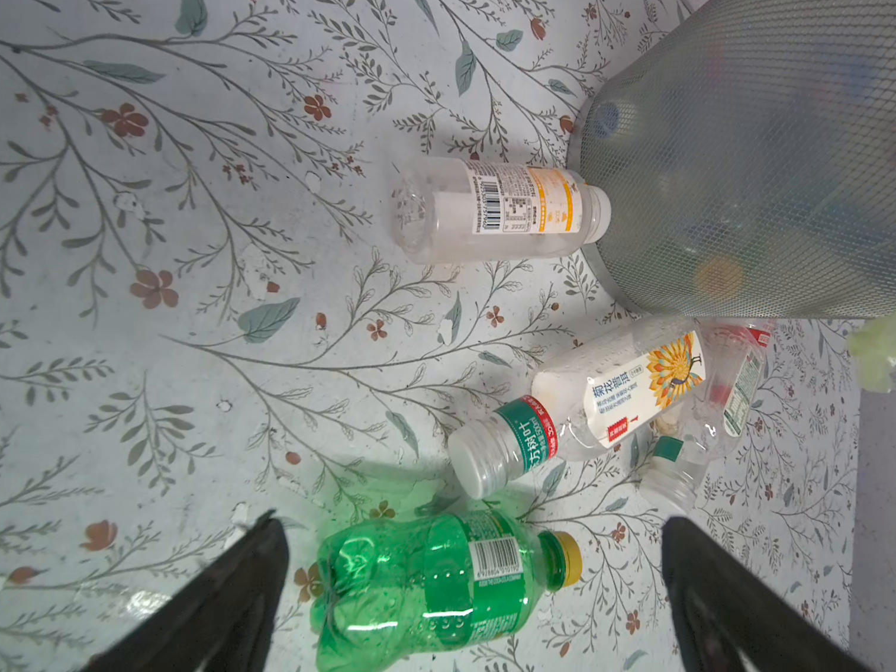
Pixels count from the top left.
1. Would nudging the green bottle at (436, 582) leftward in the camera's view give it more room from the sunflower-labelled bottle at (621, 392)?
Yes
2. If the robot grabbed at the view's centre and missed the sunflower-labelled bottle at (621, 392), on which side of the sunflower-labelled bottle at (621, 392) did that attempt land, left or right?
Left
